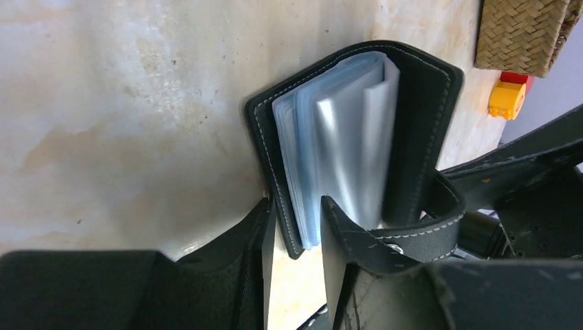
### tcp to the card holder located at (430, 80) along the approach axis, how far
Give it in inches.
Roughly 1.4 in ahead of the tips.

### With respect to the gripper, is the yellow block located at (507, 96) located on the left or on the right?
Right, no doubt.

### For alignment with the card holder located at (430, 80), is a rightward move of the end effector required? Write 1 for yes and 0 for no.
1

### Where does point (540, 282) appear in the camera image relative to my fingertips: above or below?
Point (540, 282) appears below the fingertips in the camera image.

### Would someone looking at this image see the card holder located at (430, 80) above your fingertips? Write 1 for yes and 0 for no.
1.

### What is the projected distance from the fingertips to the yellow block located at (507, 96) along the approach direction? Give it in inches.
Estimated 9.8 in.

